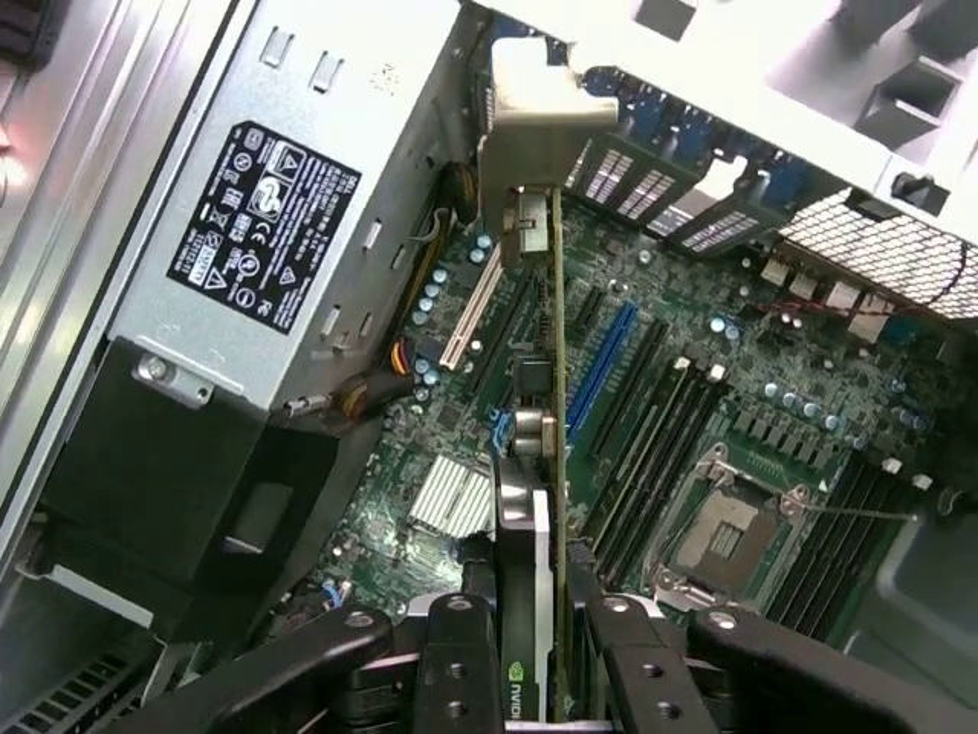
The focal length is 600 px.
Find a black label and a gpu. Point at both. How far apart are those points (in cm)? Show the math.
Black label: pixel (292, 230), depth ≈ 21.7 cm
Gpu: pixel (527, 506), depth ≈ 13.2 cm
Difference across the image ≈ 11.4 cm
Depth difference = 21.7 - 13.2 = 8.5 cm
Distance = √(difference across the image² + depth difference²) = √(11.4² + 8.5²) = 14.2 cm
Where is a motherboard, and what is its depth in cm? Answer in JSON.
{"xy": [688, 384], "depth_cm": 35.4}
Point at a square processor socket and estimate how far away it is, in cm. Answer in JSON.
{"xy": [726, 528], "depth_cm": 36.2}
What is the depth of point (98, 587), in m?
0.236
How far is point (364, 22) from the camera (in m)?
0.214
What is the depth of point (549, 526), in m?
0.130
